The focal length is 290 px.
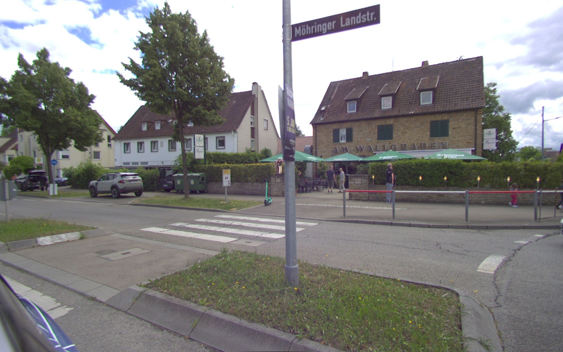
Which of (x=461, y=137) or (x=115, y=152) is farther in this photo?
(x=115, y=152)

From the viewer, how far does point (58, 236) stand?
21.8ft

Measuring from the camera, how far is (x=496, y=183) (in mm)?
12439

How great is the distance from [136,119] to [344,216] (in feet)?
136

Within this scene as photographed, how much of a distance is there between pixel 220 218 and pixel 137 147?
34.5 m

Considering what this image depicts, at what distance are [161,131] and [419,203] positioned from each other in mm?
33699

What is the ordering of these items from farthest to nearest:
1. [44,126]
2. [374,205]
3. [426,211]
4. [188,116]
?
[44,126] > [188,116] > [374,205] > [426,211]

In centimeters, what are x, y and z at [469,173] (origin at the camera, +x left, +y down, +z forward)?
(-857, -6, 1306)

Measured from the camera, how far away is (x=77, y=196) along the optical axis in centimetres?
2080

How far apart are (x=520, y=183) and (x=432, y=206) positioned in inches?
153

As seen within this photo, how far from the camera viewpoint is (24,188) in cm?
2723

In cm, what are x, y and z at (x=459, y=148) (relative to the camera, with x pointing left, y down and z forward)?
(-1502, -214, 2407)

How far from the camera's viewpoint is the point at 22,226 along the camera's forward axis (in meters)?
7.35

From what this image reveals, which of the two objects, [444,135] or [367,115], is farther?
[367,115]

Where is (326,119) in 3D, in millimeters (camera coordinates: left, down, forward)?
(-5190, -5623, 30620)

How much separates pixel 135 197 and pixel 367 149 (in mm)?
20624

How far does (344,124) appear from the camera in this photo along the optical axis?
29.6 metres

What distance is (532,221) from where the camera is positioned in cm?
851

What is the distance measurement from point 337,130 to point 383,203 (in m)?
17.6

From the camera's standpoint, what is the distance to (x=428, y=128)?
1006 inches

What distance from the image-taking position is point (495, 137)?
2434cm

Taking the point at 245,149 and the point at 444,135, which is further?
the point at 245,149

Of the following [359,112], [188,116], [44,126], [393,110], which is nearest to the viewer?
[188,116]
